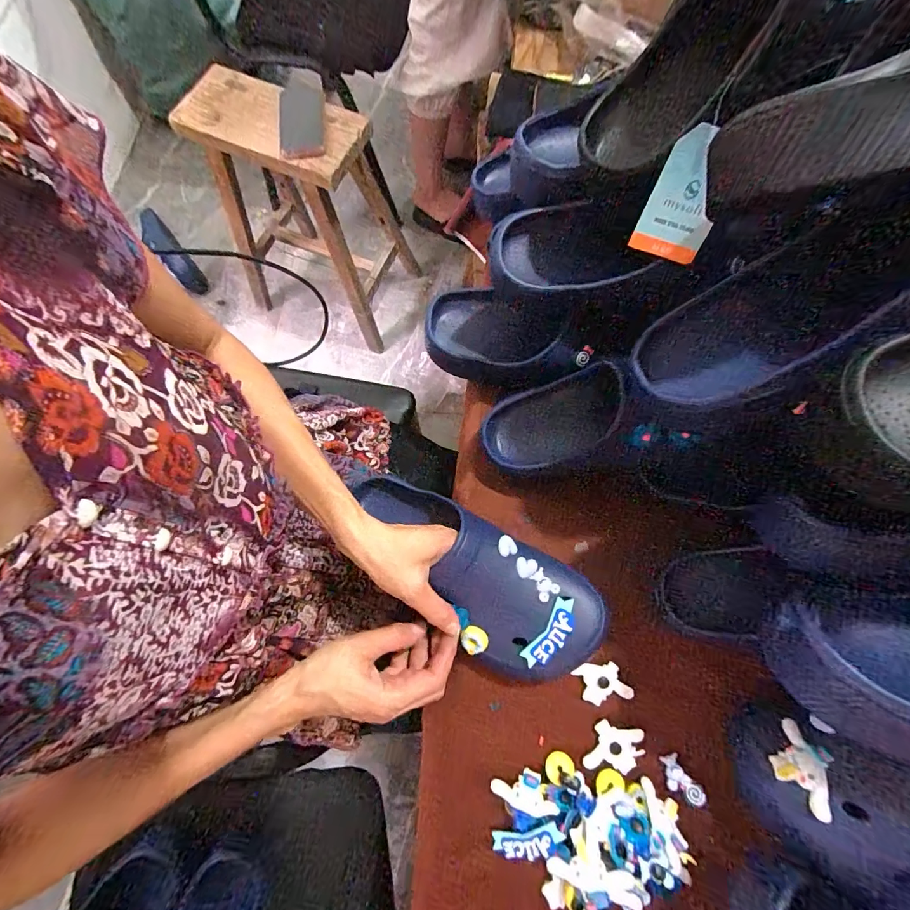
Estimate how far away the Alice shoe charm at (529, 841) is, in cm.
35.9
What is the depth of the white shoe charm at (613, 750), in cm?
38.5
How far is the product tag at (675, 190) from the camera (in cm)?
30.3
